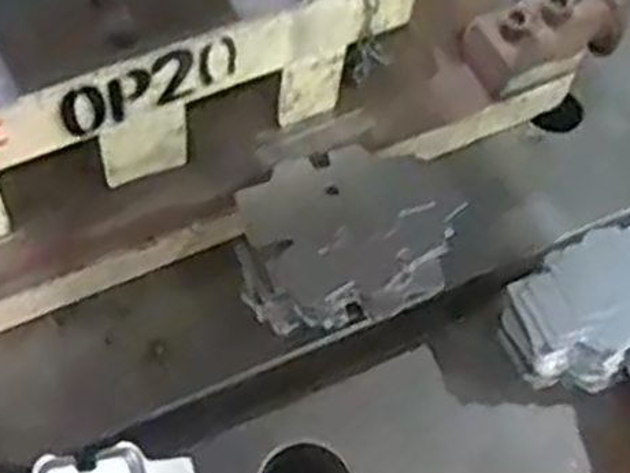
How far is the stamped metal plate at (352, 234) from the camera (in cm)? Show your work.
Edges: (242, 208), (467, 208)
Actual size ~ 12.6 cm
Size in the image = 467 - 242 = 225 px
Focal length ~ 940 px
Distance = focal length * actual size / size in the image = 940 * 12.6 / 225 = 52.6 cm
